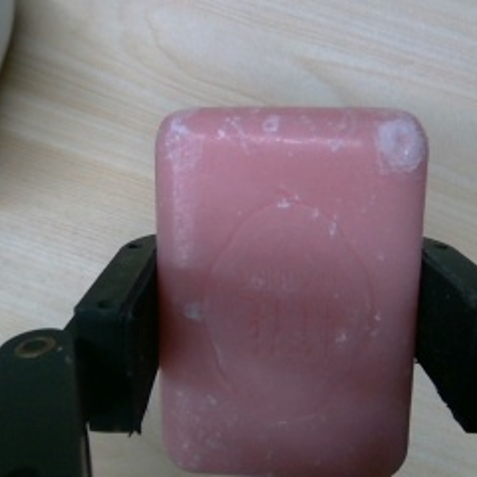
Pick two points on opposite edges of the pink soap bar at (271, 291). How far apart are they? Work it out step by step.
Physical size ≈ 4.7 cm
Opposite edges: (159, 291), (416, 291)
Size in the image = 416 - 159 = 257 px
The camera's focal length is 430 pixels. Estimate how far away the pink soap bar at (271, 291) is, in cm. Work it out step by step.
Distance = focal length × physical size / size in the image = 430 × 4.7 / 257 = 7.9 cm
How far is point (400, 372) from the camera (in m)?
0.079
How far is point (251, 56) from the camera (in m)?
0.188
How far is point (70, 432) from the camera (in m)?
0.051
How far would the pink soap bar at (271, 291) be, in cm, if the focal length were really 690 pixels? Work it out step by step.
Distance = focal length × physical size / size in the image = 690 × 4.7 / 257 = 12.6 cm
